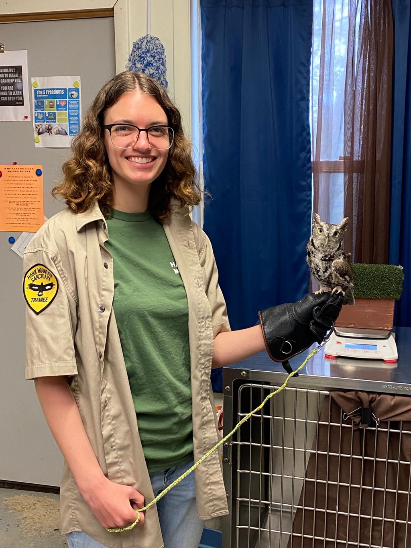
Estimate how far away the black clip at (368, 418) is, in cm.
141.7
